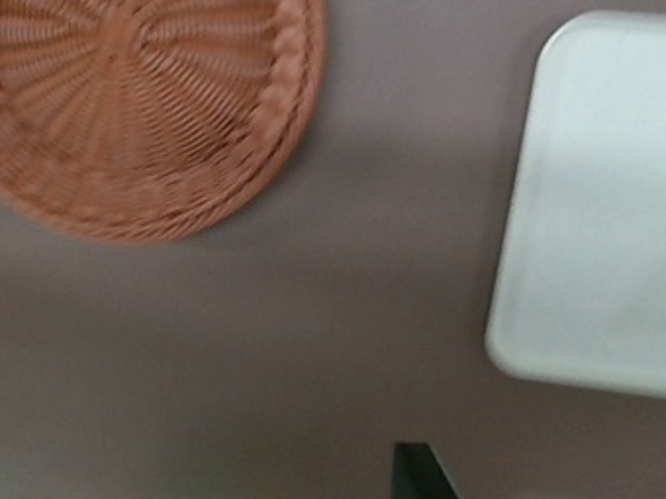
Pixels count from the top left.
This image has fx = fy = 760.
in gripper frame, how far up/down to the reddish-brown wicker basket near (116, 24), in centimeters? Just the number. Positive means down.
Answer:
-12
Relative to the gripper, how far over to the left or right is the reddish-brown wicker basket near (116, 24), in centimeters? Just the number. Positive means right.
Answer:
-7
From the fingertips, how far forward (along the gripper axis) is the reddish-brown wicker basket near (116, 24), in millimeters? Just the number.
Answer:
407
